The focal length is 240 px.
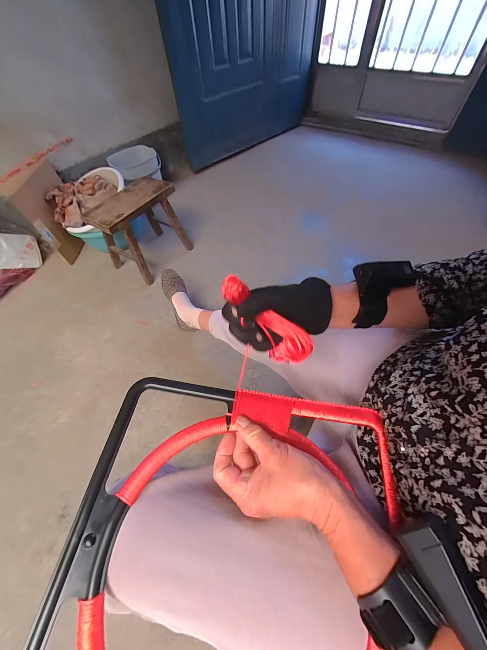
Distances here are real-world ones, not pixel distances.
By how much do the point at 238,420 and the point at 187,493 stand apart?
0.094 metres

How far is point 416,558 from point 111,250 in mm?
1312

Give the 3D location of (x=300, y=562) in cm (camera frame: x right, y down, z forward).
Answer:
(5.3, 22.0, 22.6)

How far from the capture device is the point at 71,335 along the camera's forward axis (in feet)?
3.274

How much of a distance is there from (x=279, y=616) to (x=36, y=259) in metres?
1.577

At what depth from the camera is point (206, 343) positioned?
3.020ft

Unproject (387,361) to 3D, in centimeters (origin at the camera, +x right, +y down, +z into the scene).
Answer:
(20.7, 5.2, 34.9)

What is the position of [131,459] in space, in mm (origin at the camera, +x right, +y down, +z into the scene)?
(-343, 411, 743)

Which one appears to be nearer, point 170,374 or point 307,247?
point 170,374

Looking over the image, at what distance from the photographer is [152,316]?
3.529ft

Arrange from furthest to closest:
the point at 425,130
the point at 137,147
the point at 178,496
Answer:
the point at 425,130 > the point at 137,147 > the point at 178,496

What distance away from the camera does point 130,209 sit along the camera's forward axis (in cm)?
93.5

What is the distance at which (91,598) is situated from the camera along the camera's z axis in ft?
0.684

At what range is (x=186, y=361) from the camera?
908mm

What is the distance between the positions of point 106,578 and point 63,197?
1431 mm

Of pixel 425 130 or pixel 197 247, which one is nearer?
pixel 197 247

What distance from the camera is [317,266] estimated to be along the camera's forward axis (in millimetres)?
1364

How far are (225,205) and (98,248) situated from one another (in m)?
0.753

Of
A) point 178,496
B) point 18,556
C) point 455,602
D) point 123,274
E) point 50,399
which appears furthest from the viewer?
point 123,274

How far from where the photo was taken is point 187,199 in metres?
1.528

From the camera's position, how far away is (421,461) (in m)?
0.220

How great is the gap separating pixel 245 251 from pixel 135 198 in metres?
0.544

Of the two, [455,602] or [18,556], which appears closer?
[455,602]
